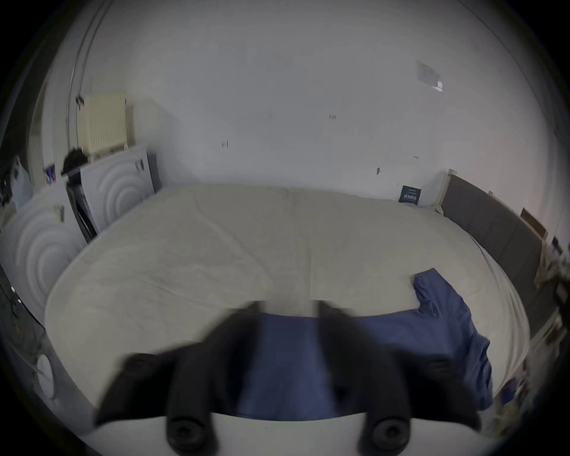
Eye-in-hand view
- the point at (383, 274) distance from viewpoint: 43.3 centimeters
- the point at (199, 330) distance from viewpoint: 27.2 centimeters
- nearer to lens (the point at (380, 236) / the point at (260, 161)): the point at (380, 236)
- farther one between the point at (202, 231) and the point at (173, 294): the point at (202, 231)
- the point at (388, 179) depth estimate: 95.6 centimeters
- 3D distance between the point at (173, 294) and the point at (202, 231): 26.9 centimeters
